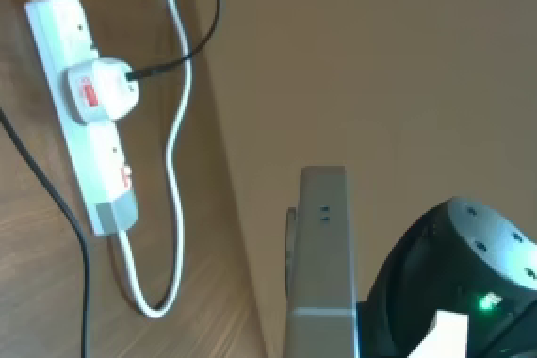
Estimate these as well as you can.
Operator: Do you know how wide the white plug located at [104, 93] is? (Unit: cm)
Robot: 5.1 centimeters
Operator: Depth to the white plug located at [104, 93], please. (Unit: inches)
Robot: 19.0 inches
